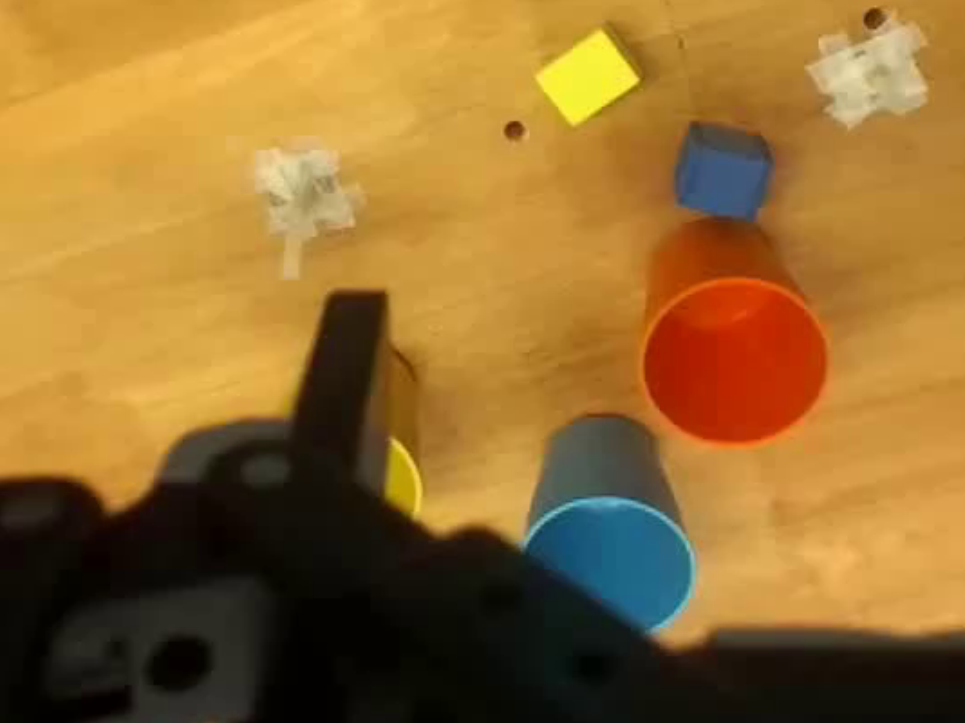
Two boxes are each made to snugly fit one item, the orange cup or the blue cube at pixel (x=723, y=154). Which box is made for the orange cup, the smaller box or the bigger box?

The bigger box.

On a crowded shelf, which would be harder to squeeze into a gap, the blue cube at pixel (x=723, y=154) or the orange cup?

The orange cup.

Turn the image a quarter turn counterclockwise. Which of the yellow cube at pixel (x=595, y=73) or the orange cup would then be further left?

The yellow cube.

